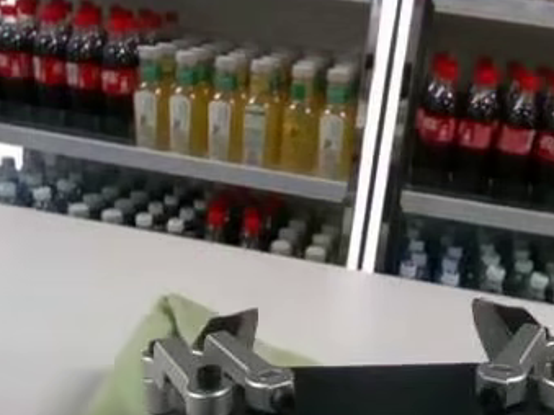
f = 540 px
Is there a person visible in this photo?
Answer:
No, nobody is visible.
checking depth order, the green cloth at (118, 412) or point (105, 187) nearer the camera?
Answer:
The green cloth at (118, 412).
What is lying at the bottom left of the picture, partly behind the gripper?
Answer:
It is a crumpled piece of light green cloth.
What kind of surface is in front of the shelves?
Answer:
A plain white tabletop or counter.
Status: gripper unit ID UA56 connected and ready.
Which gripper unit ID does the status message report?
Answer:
UA56
